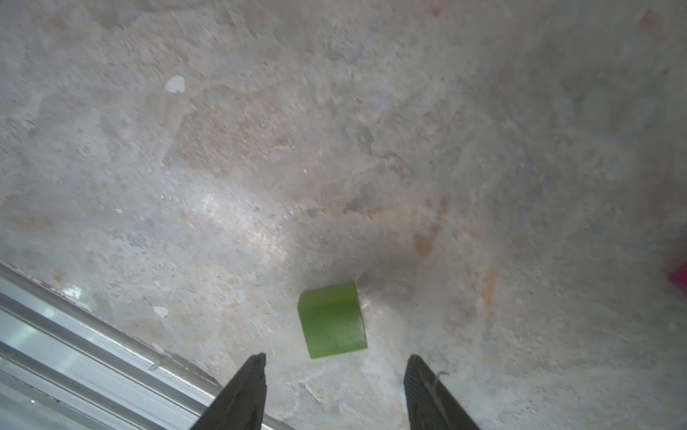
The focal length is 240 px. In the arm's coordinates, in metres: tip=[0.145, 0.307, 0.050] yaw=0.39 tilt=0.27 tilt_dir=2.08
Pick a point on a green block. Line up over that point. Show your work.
Green block: at (330, 314)
Going straight down, the gripper lands at: (337, 327)
Offset right in the image ≈ -0.003 m
Offset up in the image ≈ 0.007 m
Image right, in the arm's axes = (cos(yaw), sin(yaw)) = (cos(0.39), sin(0.39)) = (0.925, 0.380)
Image up, in the arm's axes = (-sin(yaw), cos(yaw)) = (-0.380, 0.925)
Move = offset right × image right + offset up × image up = -0.003 × (0.925, 0.380) + 0.007 × (-0.380, 0.925) = (-0.005, 0.005) m
Goal = tip + move = (0.145, 0.307) + (-0.005, 0.005) = (0.140, 0.312) m
Length of the move = √((-0.005)² + 0.005²) = 0.007 m
Already lined up (within 0.02 m)? 0.007 < 0.02, so yes
